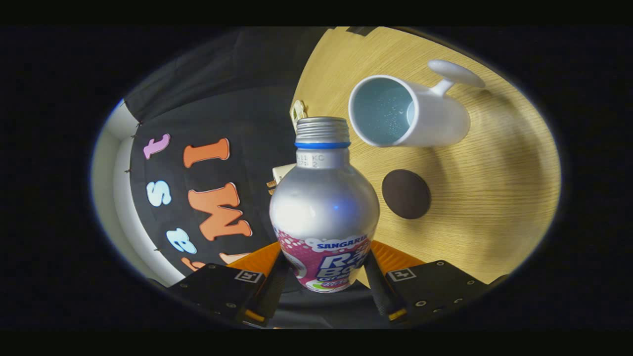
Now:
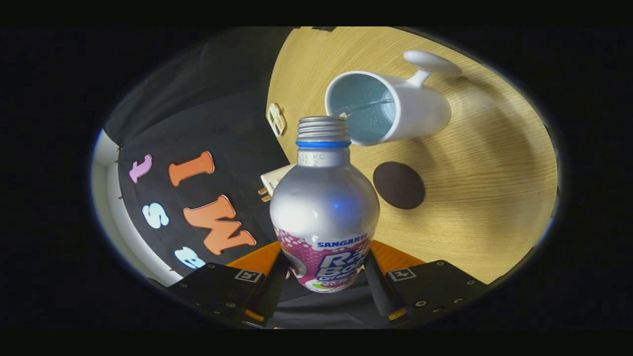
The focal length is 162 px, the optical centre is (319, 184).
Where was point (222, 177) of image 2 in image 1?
[234, 165]
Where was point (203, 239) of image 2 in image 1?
[199, 223]
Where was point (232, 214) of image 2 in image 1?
[236, 203]
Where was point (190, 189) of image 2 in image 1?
[200, 172]
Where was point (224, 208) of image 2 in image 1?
[229, 196]
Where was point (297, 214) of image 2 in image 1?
moved
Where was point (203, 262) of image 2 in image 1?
[193, 246]
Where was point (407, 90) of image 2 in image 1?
[429, 98]
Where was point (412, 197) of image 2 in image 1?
[416, 207]
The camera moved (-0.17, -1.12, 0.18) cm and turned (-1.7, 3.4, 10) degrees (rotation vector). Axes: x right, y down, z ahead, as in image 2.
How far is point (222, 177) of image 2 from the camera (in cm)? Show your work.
Match in image 1: (234, 165)
Lens distortion: too large to triangulate
Estimated depth ~ 55.8 cm
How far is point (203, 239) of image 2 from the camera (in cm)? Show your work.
Match in image 1: (199, 223)
Lens distortion: too large to triangulate
Estimated depth ~ 51.6 cm
